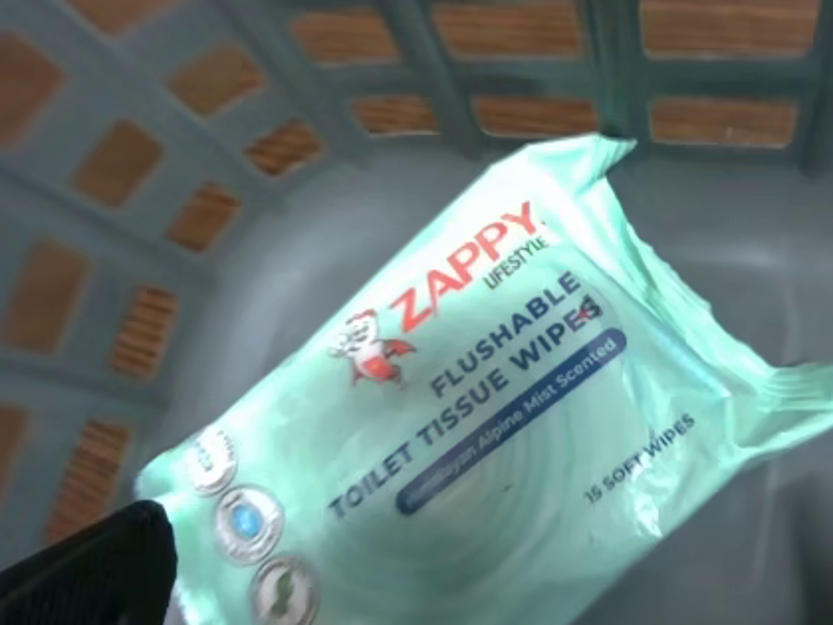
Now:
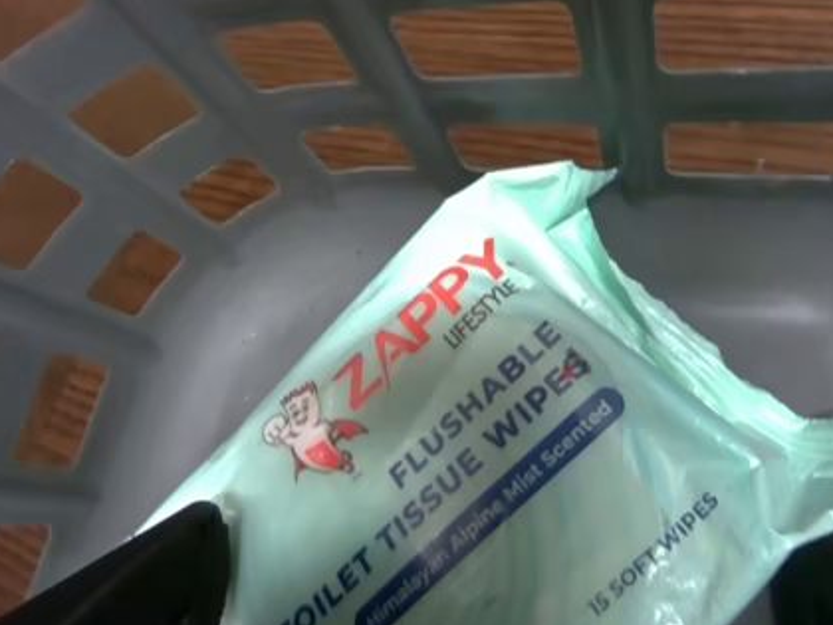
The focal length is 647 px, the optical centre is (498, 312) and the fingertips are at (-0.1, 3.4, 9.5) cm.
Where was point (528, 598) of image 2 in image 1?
[538, 487]
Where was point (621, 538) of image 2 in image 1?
[615, 445]
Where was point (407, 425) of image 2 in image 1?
[448, 348]
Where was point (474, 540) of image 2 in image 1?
[497, 441]
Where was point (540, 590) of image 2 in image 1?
[548, 481]
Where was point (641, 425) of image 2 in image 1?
[638, 359]
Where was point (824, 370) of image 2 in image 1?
[778, 307]
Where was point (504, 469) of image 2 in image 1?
[525, 387]
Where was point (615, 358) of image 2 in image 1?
[623, 305]
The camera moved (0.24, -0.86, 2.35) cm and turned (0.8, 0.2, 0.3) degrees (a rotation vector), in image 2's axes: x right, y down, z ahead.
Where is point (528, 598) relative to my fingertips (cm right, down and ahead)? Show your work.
In image 1: (538, 487)
Lens distortion: small
Without the rotation = (538, 487) rotated by (-0.8, -0.2, -0.3) degrees = (537, 496)
Disparity in y = 496 - 598 = -102 px
Pixels from centre = 496 - 312 = 184 px
Depth = (focal length * move down - pixels from centre * move ahead) / disparity = (647 * (-0.86) - 184 * 2.35) / (-102) = (-556.42 - 432.4) / (-102) = -988.82 / (-102) = 9.7 cm
Right of the camera = (x - centre x) * depth / focal length = (528 - 498) * 9.7 / 647 = 0.4 cm
Down from the camera = (y - centre y) * depth / focal length = (598 - 312) * 9.7 / 647 = 4.3 cm
Offset = (right, down, depth) - fingertips = (0.4, 4.3, 9.7) - (-0.1, 3.4, 9.5) = (0.5, 0.9, 0.2) cm
Between the fingers? yes
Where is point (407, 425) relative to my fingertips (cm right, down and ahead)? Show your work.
In image 1: (448, 348)
Lens distortion: small
Without the rotation = (448, 348) rotated by (-0.8, -0.2, -0.3) degrees = (446, 357)
Disparity in y = 357 - 425 = -68 px
Pixels from centre = 357 - 312 = 45 px
Depth = (focal length * move down - pixels from centre * move ahead) / disparity = (647 * (-0.86) - 45 * 2.35) / (-68) = (-556.42 - 105.75) / (-68) = -662.17 / (-68) = 9.7 cm
Right of the camera = (x - centre x) * depth / focal length = (407 - 498) * 9.7 / 647 = -1.4 cm
Down from the camera = (y - centre y) * depth / focal length = (425 - 312) * 9.7 / 647 = 1.7 cm
Offset = (right, down, depth) - fingertips = (-1.4, 1.7, 9.7) - (-0.1, 3.4, 9.5) = (-1.3, -1.7, 0.2) cm
Between the fingers? maybe
